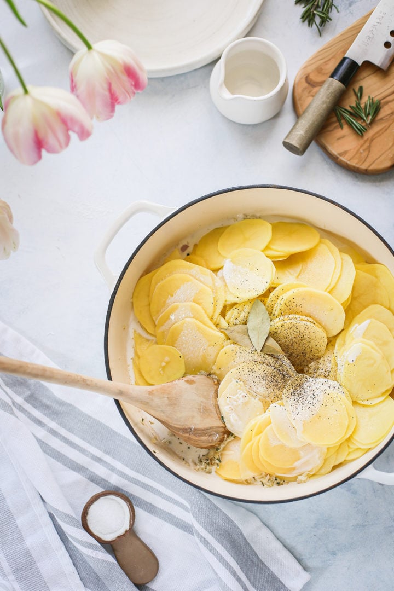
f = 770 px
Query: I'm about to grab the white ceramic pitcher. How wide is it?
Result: 7.7 cm
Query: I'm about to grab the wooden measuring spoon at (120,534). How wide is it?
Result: 4.0 cm
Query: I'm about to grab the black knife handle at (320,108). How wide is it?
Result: 2.2 cm
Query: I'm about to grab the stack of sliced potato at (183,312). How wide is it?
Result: 7.9 cm
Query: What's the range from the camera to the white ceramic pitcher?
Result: 78.9 cm
